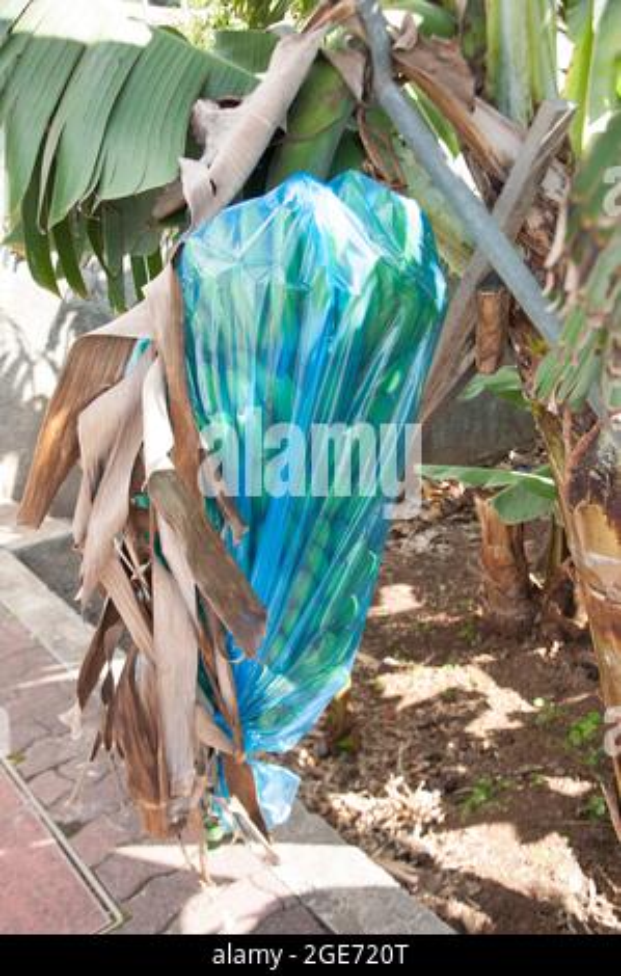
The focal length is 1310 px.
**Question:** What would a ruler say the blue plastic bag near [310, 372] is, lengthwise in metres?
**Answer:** 1.13 meters

